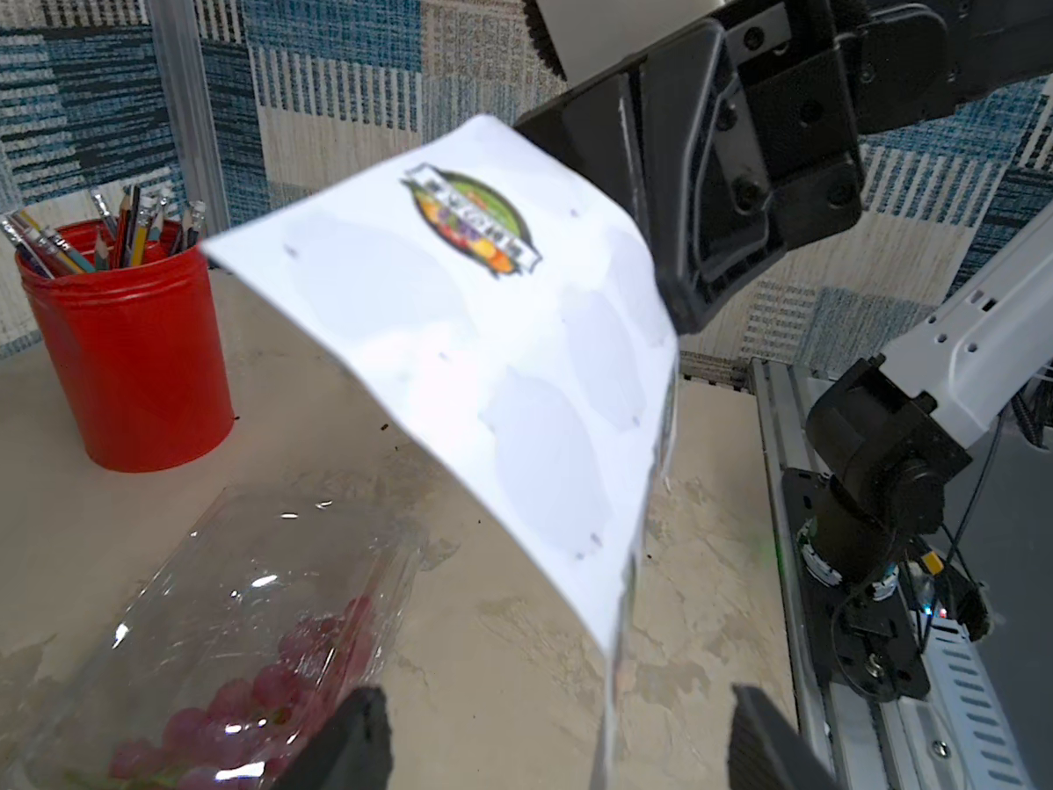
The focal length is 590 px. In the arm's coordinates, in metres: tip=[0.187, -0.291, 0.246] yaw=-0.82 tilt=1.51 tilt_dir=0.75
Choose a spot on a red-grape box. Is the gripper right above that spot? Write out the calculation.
Red-grape box: at (240, 657)
Where the gripper would land: (562, 717)
Error right in the image ≈ -0.169 m
Error up in the image ≈ 0.162 m
Image right, in the arm's axes = (cos(yaw), sin(yaw)) = (cos(-0.82), sin(-0.82)) = (0.682, -0.731)
Image up, in the arm's axes = (-sin(yaw), cos(yaw)) = (0.731, 0.682)
Move = error right × image right + error up × image up = -0.169 × (0.682, -0.731) + 0.162 × (0.731, 0.682) = (0.003, 0.234) m
New position = tip + move = (0.187, -0.291) + (0.003, 0.234) = (0.190, -0.057) m
Length of the move = √(0.003² + 0.234²) = 0.234 m
Lined up (within 0.02 m)? 0.234 ≥ 0.02, so no
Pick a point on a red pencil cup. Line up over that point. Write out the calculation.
Red pencil cup: at (130, 347)
Where the gripper would land: (562, 717)
Error right in the image ≈ -0.288 m
Error up in the image ≈ 0.304 m
Image right, in the arm's axes = (cos(yaw), sin(yaw)) = (cos(-0.82), sin(-0.82)) = (0.682, -0.731)
Image up, in the arm's axes = (-sin(yaw), cos(yaw)) = (0.731, 0.682)
Move = error right × image right + error up × image up = -0.288 × (0.682, -0.731) + 0.304 × (0.731, 0.682) = (0.026, 0.418) m
New position = tip + move = (0.187, -0.291) + (0.026, 0.418) = (0.213, 0.127) m
Length of the move = √(0.026² + 0.418²) = 0.419 m
Already lined up (within 0.02 m)? 0.419 ≥ 0.02, so no
